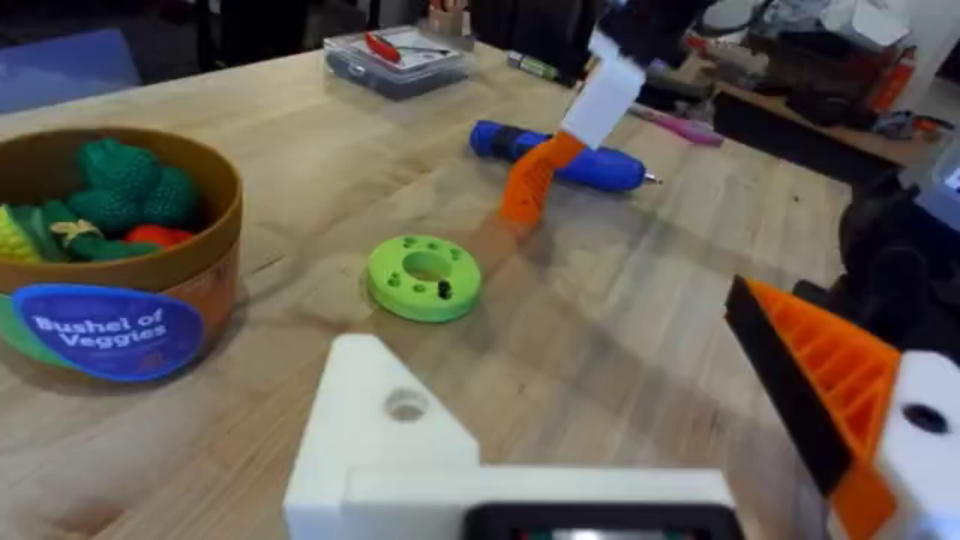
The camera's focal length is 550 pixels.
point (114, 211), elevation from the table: 75 millimeters.
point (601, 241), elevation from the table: 0 millimeters.
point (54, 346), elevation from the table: 42 millimeters.
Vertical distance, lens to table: 274 millimeters.
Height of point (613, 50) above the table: 184 millimeters.
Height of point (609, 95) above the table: 153 millimeters.
